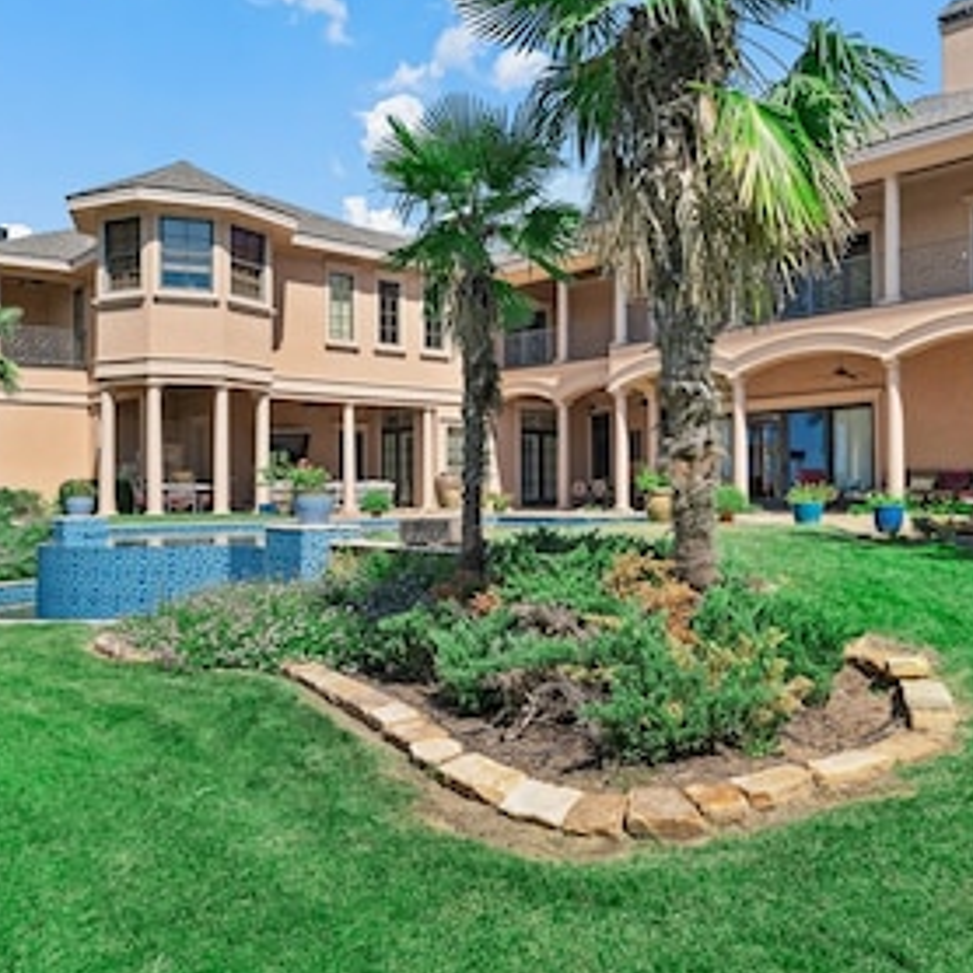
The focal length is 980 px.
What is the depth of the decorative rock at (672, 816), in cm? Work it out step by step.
Edge pixels: (625, 823), (709, 826)
True size: about 38.5 cm
Size in pixels = sqrt((709 - 625)^2 + (826 - 823)^2) = 84 px
Distance from the camera = focal length * true size / size in pixels = 980 * 38.5 / 84 = 449.2 cm
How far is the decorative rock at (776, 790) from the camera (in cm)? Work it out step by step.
Edge pixels: (745, 795), (812, 775)
True size: about 34.1 cm
Size in pixels = sqrt((812 - 745)^2 + (795 - 775)^2) = 70 px
Distance from the camera = focal length * true size / size in pixels = 980 * 34.1 / 70 = 477.4 cm
